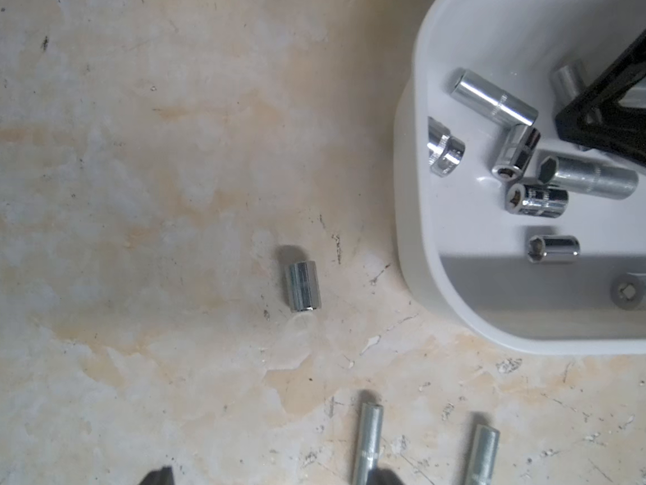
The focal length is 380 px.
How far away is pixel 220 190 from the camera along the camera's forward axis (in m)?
0.221

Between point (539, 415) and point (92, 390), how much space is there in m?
0.255

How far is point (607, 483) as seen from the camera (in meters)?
0.226

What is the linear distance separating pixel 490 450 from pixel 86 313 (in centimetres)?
23.6

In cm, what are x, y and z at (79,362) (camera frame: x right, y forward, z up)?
(-13.8, 19.3, -6.3)

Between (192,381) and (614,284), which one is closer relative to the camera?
(192,381)

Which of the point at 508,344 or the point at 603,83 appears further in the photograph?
the point at 603,83

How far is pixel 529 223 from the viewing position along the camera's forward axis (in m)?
0.241

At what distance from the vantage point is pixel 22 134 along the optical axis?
0.691ft

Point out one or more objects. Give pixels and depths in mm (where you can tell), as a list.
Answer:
- long socket [366,449]: 200 mm
- white storage box [413,229]

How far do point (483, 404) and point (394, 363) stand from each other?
0.182ft

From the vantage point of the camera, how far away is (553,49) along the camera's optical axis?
0.767ft

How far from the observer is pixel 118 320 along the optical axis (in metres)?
0.200

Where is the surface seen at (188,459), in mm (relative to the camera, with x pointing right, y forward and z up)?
(-75, 193, -113)

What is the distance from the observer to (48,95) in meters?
0.217

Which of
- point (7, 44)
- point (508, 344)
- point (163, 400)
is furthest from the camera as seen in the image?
point (7, 44)

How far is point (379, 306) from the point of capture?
0.223 meters

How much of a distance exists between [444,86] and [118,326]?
235 millimetres
